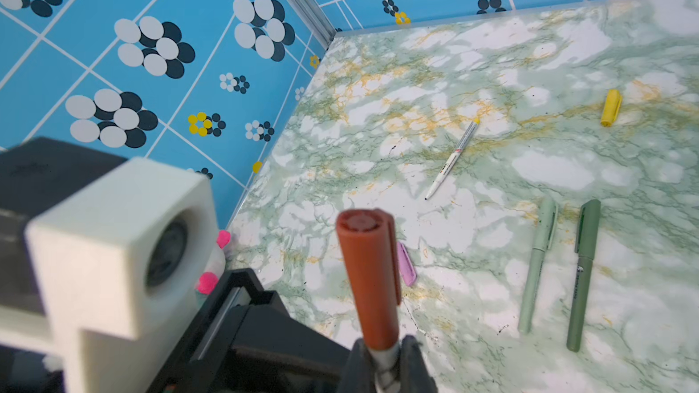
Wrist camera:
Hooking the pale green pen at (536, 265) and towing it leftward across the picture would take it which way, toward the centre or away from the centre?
toward the centre
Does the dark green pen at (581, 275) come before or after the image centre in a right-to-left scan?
before
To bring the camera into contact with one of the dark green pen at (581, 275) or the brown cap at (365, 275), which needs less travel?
the brown cap
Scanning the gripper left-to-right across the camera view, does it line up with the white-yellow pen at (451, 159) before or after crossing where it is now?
after
